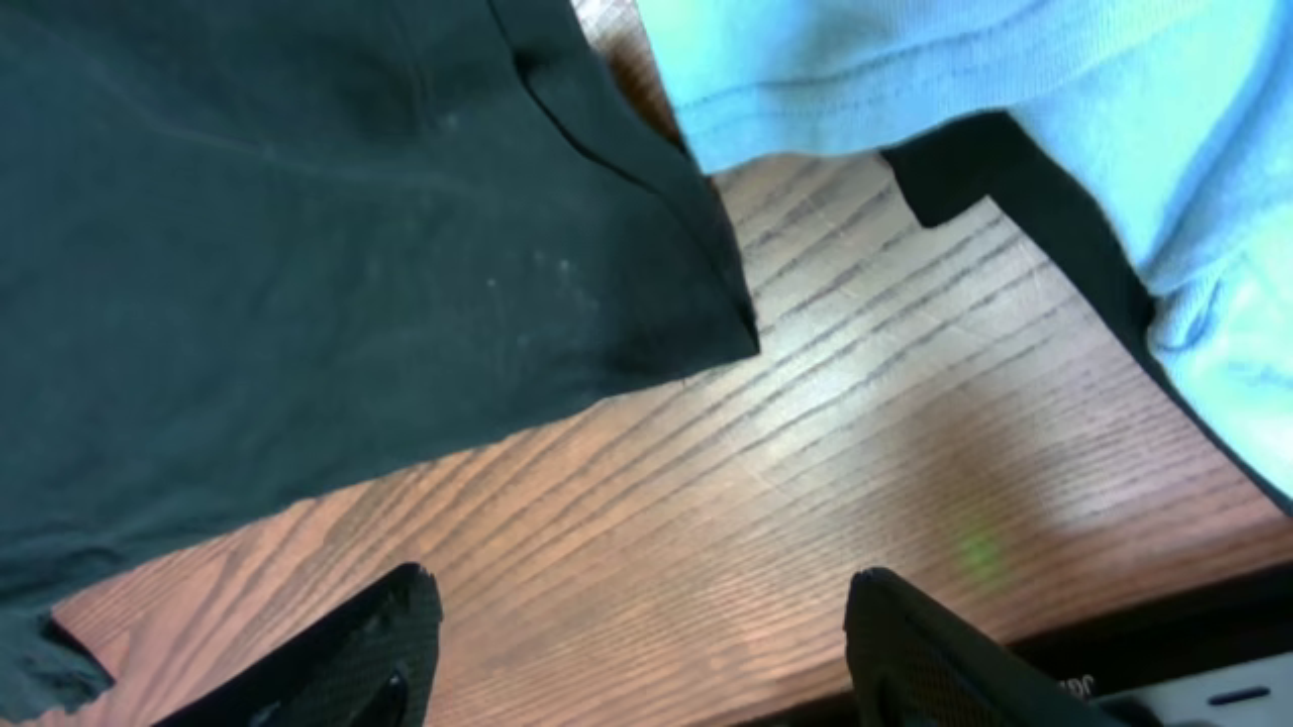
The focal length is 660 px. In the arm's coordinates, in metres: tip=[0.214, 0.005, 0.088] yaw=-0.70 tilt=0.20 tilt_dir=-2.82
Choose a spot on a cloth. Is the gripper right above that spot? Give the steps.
Cloth: at (1142, 83)
Spot straight below the gripper: (682, 284)
Offset right in the image: about 0.084 m
Offset up in the image: about 0.057 m
Image right, in the arm's axes = (cos(yaw), sin(yaw)) = (cos(-0.70), sin(-0.70)) = (0.765, -0.644)
Image up, in the arm's axes = (-sin(yaw), cos(yaw)) = (0.644, 0.765)
Move = offset right * image right + offset up * image up = 0.084 * (0.765, -0.644) + 0.057 * (0.644, 0.765) = (0.101, -0.010) m
New position = tip + move = (0.214, 0.005) + (0.101, -0.010) = (0.315, -0.005) m
Distance to move = sqrt(0.101^2 + (-0.010)^2) = 0.101 m
Lined up (within 0.02 m)? 0.101 >= 0.02, so no
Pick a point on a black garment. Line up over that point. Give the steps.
Black garment: at (366, 245)
Spot straight below the gripper: (682, 284)
Offset right in the image: about -0.085 m
Offset up in the image: about 0.008 m
Image right, in the arm's axes = (cos(yaw), sin(yaw)) = (cos(-0.70), sin(-0.70)) = (0.765, -0.644)
Image up, in the arm's axes = (-sin(yaw), cos(yaw)) = (0.644, 0.765)
Move = offset right * image right + offset up * image up = -0.085 * (0.765, -0.644) + 0.008 * (0.644, 0.765) = (-0.060, 0.061) m
New position = tip + move = (0.214, 0.005) + (-0.060, 0.061) = (0.154, 0.066) m
Distance to move = sqrt((-0.060)^2 + 0.061^2) = 0.086 m
Lined up already (within 0.02 m)? 0.086 >= 0.02, so no
